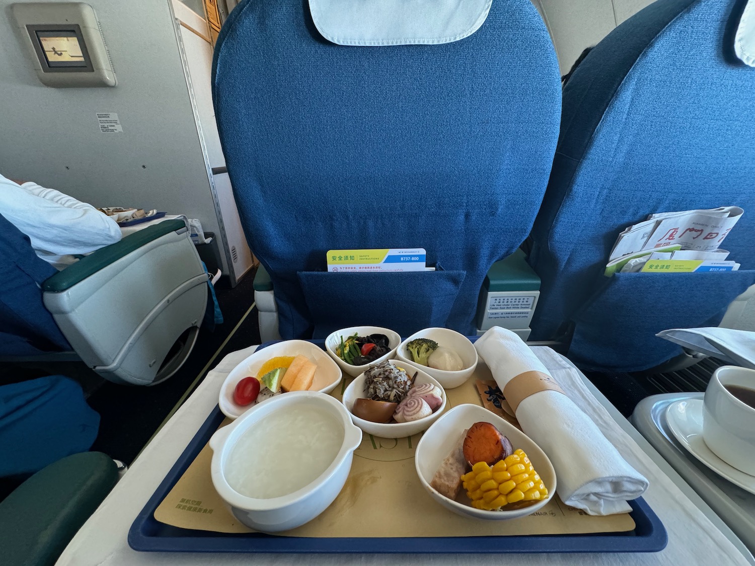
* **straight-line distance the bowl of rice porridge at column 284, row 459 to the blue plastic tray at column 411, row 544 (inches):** 4.4
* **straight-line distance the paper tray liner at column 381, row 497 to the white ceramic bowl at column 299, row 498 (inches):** 3.1
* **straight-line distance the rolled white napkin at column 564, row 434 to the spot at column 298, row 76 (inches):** 15.8
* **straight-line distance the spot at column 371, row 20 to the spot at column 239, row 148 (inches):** 7.1
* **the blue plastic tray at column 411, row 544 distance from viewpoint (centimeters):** 25.8
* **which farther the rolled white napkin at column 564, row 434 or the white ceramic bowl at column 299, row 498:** rolled white napkin
